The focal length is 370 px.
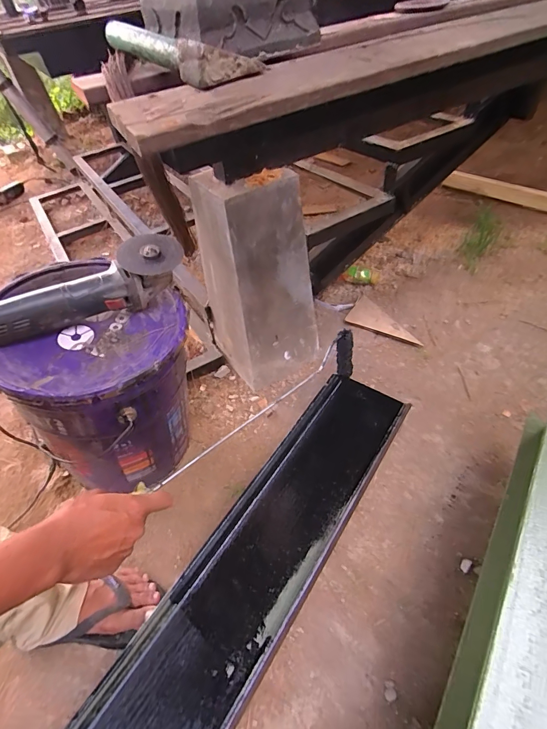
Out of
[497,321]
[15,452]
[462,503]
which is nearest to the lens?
[462,503]

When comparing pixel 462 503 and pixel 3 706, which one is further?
pixel 462 503

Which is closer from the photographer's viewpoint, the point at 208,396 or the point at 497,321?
the point at 208,396

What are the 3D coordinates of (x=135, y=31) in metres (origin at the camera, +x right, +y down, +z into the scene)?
(-0.185, -0.448, 0.500)

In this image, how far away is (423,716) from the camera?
517mm

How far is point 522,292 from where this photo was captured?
1.23 meters

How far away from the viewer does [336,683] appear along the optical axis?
55.4 centimetres

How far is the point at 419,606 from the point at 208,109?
0.78 m

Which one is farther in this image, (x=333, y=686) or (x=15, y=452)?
(x=15, y=452)

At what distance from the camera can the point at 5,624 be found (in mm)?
526

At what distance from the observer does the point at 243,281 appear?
29.94 inches

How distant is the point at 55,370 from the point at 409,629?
0.67m

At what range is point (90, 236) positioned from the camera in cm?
159.6

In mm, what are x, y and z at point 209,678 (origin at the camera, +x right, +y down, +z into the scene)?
(-79, 389, 460)

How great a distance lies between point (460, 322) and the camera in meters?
1.10

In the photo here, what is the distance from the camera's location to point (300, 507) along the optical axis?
60.1 centimetres

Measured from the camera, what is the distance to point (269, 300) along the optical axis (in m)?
0.82

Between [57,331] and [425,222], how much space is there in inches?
62.54

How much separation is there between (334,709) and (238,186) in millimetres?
843

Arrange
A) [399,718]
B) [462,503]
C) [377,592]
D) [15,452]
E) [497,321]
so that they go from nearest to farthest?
[399,718], [377,592], [462,503], [15,452], [497,321]

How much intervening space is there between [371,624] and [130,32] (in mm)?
944

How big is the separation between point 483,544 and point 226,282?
0.70m

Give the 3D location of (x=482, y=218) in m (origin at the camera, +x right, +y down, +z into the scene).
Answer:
(0.877, -0.613, 1.564)
